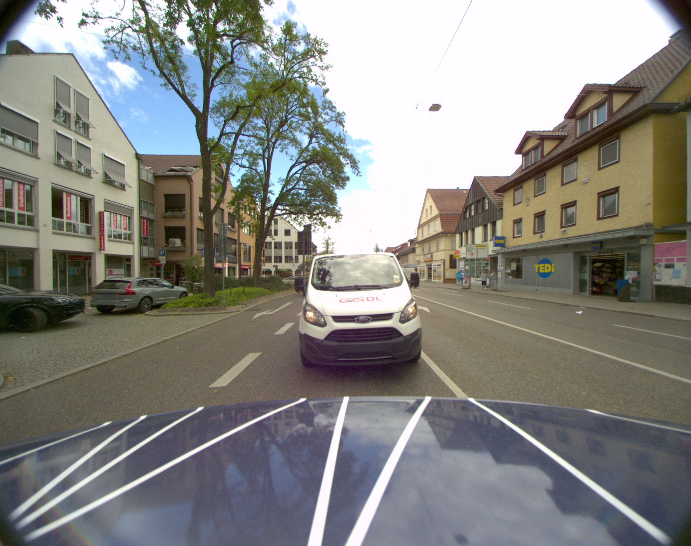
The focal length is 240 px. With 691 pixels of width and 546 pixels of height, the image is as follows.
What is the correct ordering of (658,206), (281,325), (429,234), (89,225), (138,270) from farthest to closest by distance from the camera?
(429,234), (138,270), (89,225), (658,206), (281,325)

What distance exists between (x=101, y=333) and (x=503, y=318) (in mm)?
13244

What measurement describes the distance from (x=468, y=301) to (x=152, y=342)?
13.5 metres

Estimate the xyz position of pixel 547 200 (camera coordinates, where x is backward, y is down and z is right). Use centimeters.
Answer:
(-1670, -514, 1384)

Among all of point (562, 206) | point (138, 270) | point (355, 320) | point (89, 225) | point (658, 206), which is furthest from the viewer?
point (138, 270)

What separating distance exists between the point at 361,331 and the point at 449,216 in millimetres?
35907

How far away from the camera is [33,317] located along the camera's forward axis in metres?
7.37

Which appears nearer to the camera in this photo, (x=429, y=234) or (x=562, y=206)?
(x=562, y=206)

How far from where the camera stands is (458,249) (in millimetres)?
29678

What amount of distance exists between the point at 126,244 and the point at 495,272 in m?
32.4

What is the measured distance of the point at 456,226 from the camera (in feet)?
112

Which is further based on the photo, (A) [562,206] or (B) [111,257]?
(B) [111,257]

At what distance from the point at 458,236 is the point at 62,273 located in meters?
36.9

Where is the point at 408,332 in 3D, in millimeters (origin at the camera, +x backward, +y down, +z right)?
(-3454, 809, 875)

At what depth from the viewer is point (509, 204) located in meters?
20.6

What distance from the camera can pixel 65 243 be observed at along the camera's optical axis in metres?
15.4

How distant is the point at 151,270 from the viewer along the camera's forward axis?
85.6ft

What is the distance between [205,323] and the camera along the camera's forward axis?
8799mm

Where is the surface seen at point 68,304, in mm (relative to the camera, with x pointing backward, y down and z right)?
(-8204, 962, -9401)

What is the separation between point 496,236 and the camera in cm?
2313

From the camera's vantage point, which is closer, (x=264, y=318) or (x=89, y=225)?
(x=264, y=318)

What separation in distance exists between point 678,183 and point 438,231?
25.4 meters

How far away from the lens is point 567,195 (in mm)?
15228
